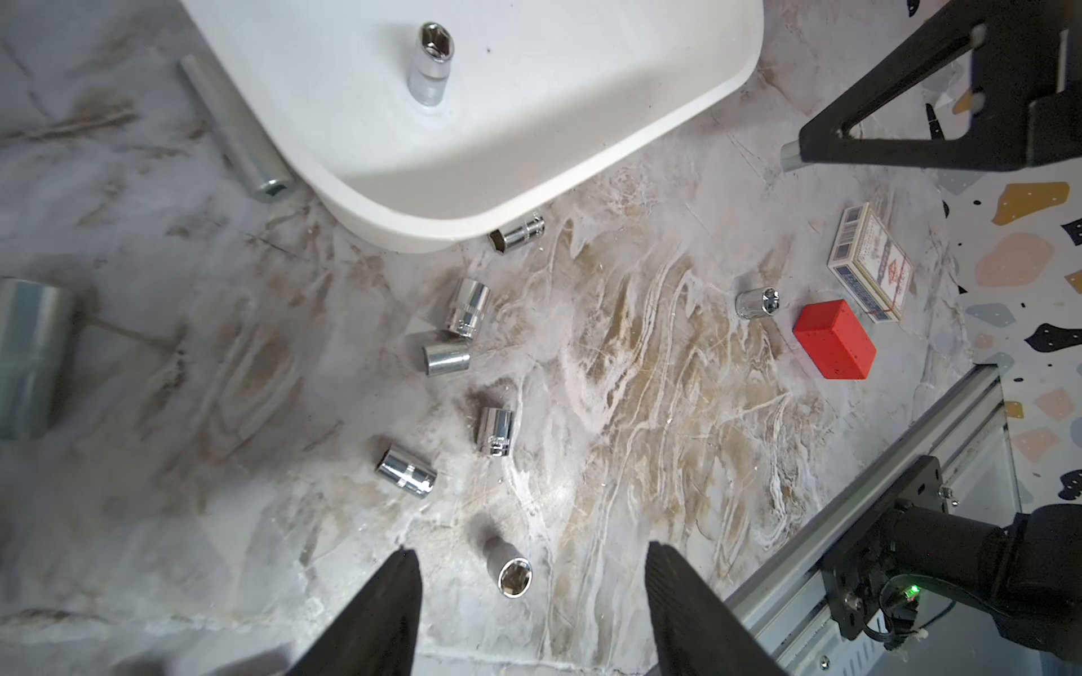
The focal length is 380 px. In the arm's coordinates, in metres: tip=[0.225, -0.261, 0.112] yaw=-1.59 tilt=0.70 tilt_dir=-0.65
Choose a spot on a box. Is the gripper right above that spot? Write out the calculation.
Box: at (869, 263)
Going straight down, the gripper lands at: (444, 478)
Offset right in the picture ≈ 0.352 m
Offset up in the picture ≈ 0.137 m
Picture right, in the arm's axes = (cos(yaw), sin(yaw)) = (cos(-1.59), sin(-1.59)) = (-0.019, -1.000)
Picture up, in the arm's axes = (-sin(yaw), cos(yaw)) = (1.000, -0.019)
Move = offset right * picture right + offset up * picture up = 0.352 * (-0.019, -1.000) + 0.137 * (1.000, -0.019) = (0.130, -0.355) m
Goal = tip + move = (0.225, -0.261) + (0.130, -0.355) = (0.355, -0.616) m
Distance to move = sqrt(0.130^2 + (-0.355)^2) = 0.378 m
Lined up (within 0.02 m)? 0.378 >= 0.02, so no
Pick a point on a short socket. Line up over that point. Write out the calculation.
Short socket: at (471, 292)
Going straight down, the gripper lands at: (444, 478)
Offset right in the picture ≈ 0.007 m
Offset up in the picture ≈ 0.082 m
Picture right, in the arm's axes = (cos(yaw), sin(yaw)) = (cos(-1.59), sin(-1.59)) = (-0.019, -1.000)
Picture up, in the arm's axes = (-sin(yaw), cos(yaw)) = (1.000, -0.019)
Move = offset right * picture right + offset up * picture up = 0.007 * (-0.019, -1.000) + 0.082 * (1.000, -0.019) = (0.082, -0.009) m
Goal = tip + move = (0.225, -0.261) + (0.082, -0.009) = (0.307, -0.270) m
Distance to move = sqrt(0.082^2 + (-0.009)^2) = 0.082 m
Already lined up (within 0.02 m)? 0.082 >= 0.02, so no
